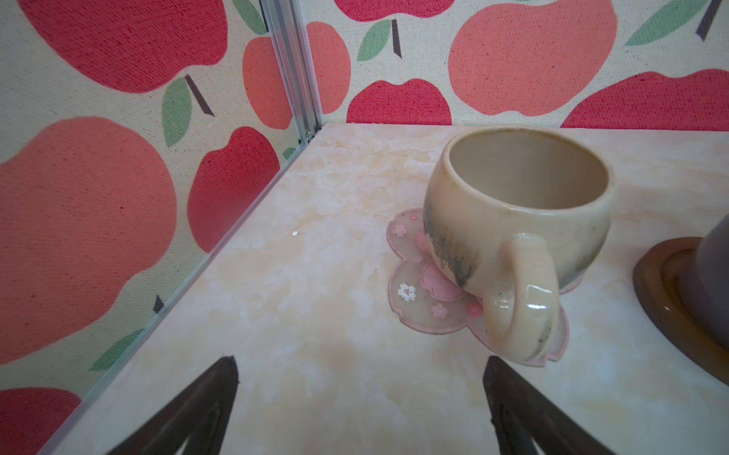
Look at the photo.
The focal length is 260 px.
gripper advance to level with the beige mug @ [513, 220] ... 4.7 centimetres.
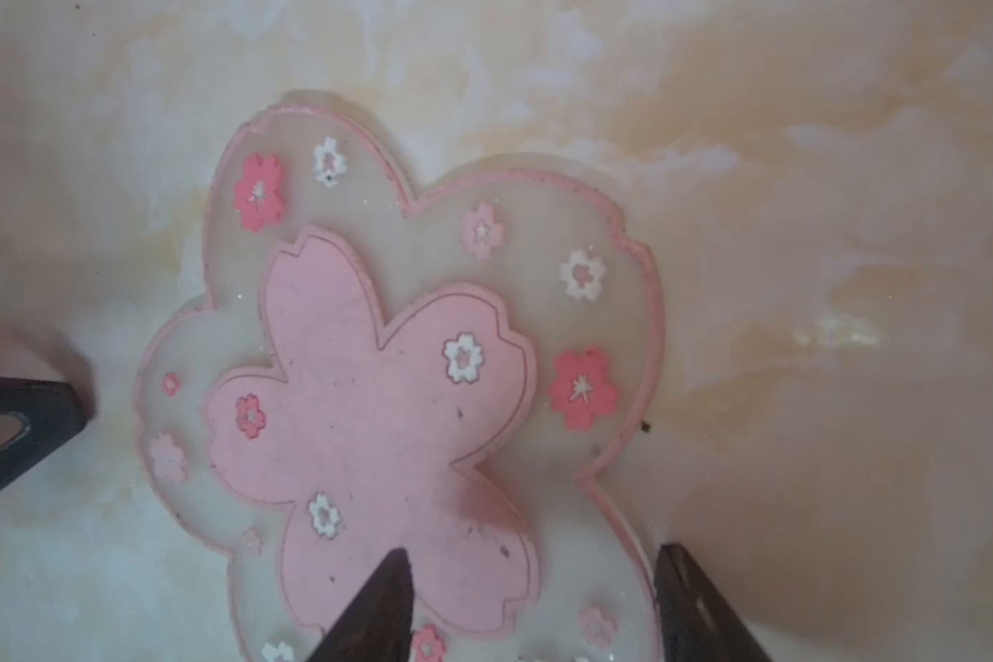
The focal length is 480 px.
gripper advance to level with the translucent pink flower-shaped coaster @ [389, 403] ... 3.2 centimetres.
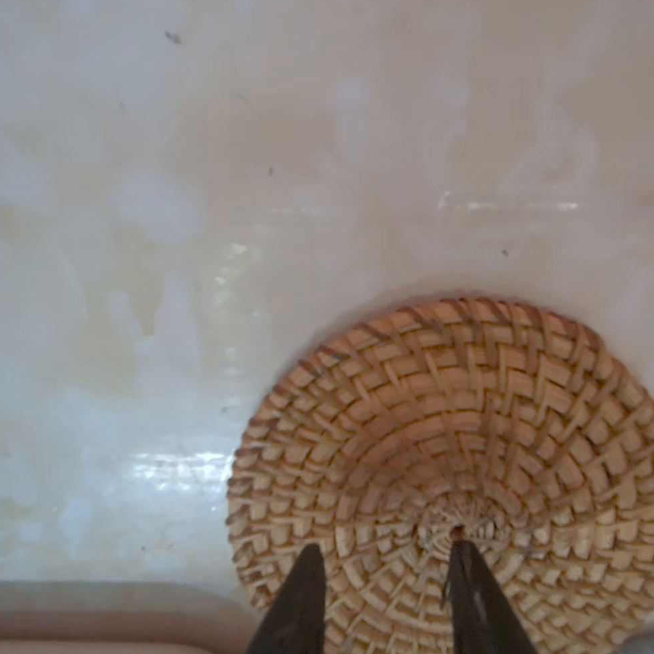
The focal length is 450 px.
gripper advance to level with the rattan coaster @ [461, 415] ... 1.9 centimetres.
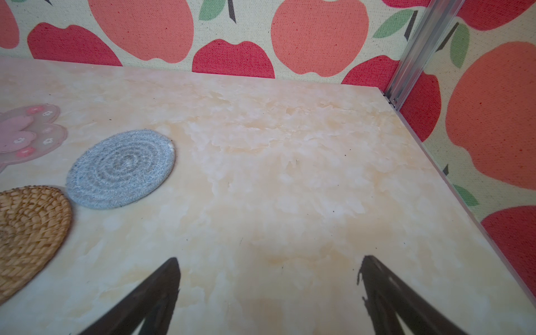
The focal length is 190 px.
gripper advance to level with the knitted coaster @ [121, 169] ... 12.0 centimetres.
